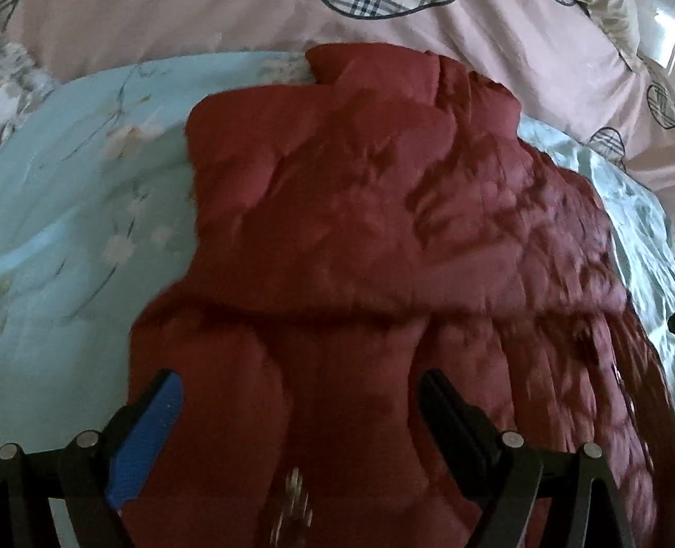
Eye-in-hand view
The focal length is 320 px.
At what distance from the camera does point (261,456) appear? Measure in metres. approx. 0.132 m
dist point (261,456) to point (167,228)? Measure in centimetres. approx. 18.4 cm
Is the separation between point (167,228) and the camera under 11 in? yep
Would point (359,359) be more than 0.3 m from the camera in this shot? nope
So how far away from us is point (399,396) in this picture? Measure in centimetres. approx. 16.1 cm
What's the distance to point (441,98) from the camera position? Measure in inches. approx. 11.7 in
